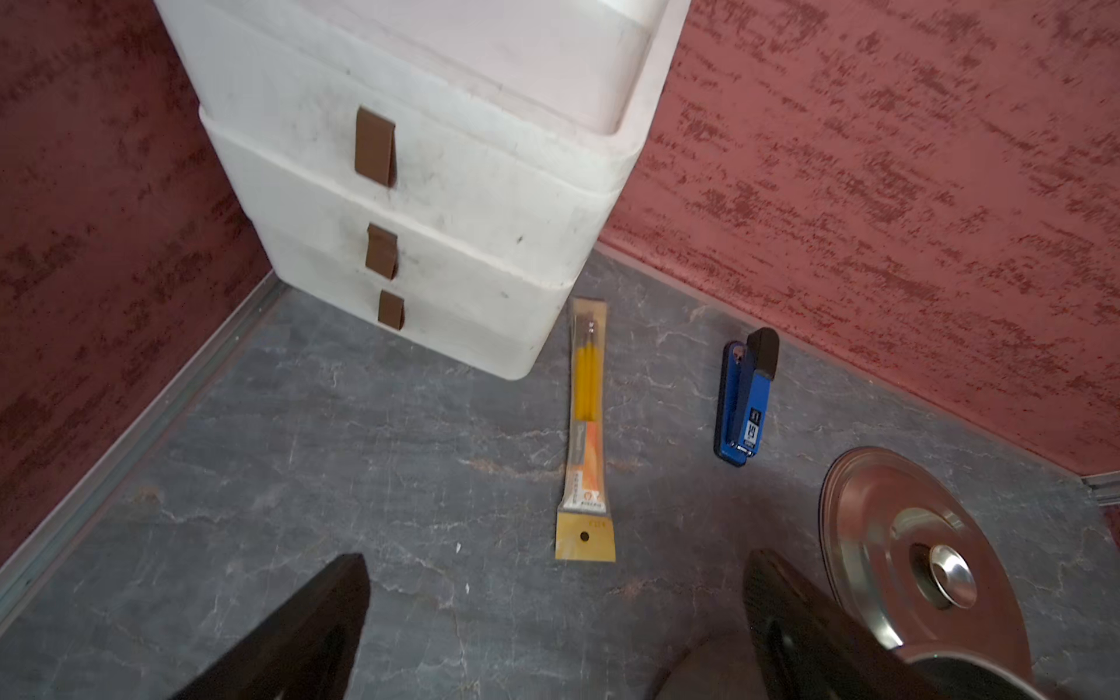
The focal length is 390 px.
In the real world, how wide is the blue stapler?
About 5.2 centimetres.

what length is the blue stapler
About 14.9 centimetres.

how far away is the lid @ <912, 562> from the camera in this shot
About 42.5 centimetres.

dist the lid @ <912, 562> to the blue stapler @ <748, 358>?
About 26.4 centimetres.

